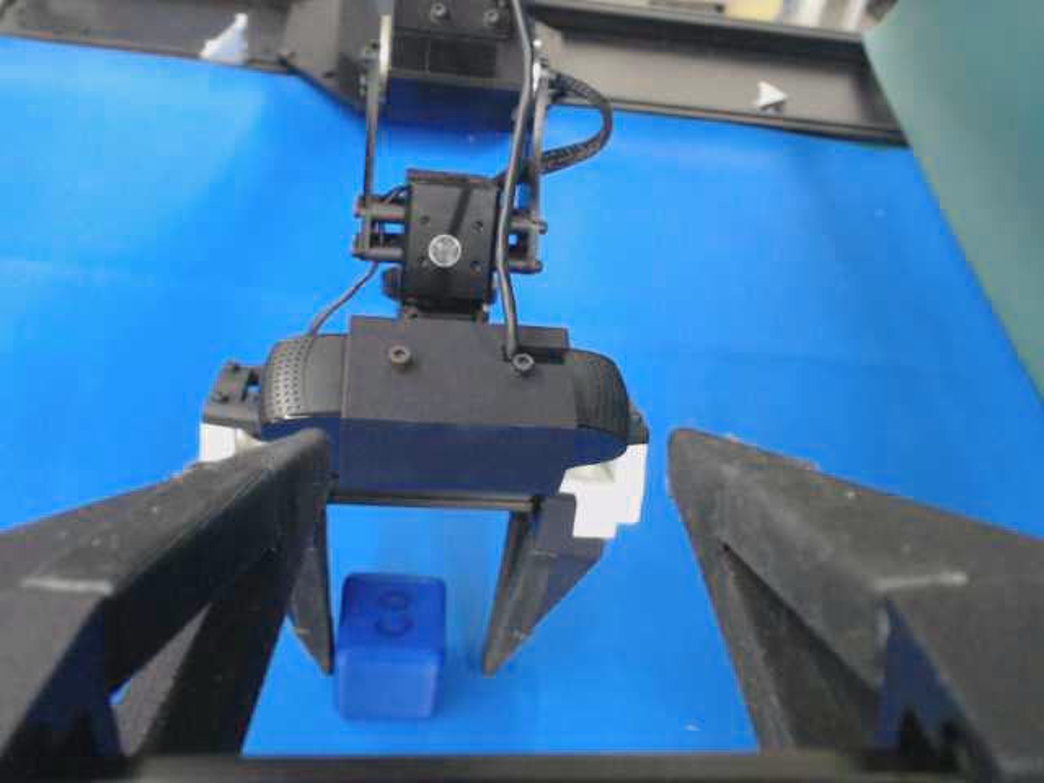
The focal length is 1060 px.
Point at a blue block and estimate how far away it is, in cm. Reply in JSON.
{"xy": [393, 615], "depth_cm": 36.8}
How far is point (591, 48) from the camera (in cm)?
81.6
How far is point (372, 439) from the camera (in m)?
0.260
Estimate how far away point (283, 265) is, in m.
0.581
